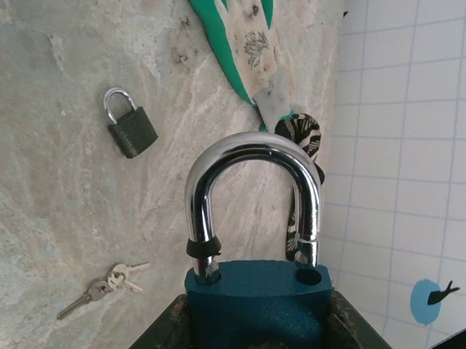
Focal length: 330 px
Prompt: Left or right: in which direction does the key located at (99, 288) need to move to be horizontally centred, with the camera kept still?
1. right
2. left
Response: 1.

Prompt: The silver shackle stays where it is. Does the key need to move up or down in the image to get there?
1. down
2. up
Response: 2.

Prompt: Hey, can you tell me whether the key is closer to the camera or farther from it than the silver shackle?
1. closer
2. farther
Response: 2.

Prompt: Taking the key as the starting point, is the small padlock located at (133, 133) up or down in the frame?
1. up
2. down
Response: 1.

